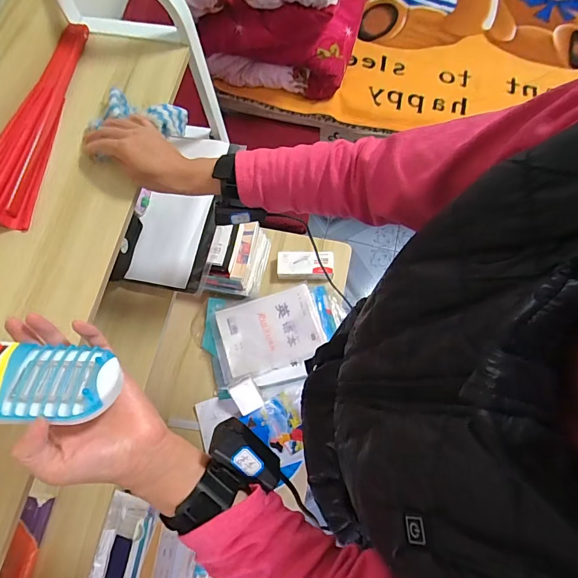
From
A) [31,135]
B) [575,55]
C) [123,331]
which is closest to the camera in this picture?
[31,135]

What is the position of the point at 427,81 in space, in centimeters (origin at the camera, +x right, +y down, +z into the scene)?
(45.2, -67.6, 123.9)

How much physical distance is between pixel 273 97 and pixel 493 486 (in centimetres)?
128.1

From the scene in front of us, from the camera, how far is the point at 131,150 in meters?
0.452

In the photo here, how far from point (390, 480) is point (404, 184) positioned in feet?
0.846

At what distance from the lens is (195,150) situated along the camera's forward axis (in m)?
0.737

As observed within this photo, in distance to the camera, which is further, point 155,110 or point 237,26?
point 237,26

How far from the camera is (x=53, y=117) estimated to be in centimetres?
52.9

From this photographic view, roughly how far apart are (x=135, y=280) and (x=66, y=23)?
15.69 inches

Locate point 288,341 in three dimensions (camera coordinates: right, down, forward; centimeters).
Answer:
(-0.3, 14.1, 102.1)

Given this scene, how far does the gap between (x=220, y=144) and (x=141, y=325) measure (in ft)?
1.214

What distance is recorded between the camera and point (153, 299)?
675mm

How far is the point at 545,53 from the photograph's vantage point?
1284 millimetres

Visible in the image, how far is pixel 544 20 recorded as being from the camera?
1.322 metres

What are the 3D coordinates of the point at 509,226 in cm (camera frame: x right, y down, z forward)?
(13.4, -3.8, 23.2)

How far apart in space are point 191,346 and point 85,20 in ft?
2.432

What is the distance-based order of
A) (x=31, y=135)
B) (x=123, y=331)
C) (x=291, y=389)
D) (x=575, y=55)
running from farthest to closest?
(x=575, y=55)
(x=291, y=389)
(x=123, y=331)
(x=31, y=135)

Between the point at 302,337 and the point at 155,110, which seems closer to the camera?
the point at 155,110

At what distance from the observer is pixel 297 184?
45.3cm

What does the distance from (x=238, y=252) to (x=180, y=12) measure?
0.571m

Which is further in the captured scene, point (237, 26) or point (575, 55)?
point (575, 55)

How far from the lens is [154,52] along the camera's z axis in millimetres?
588

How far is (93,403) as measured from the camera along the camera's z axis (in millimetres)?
290
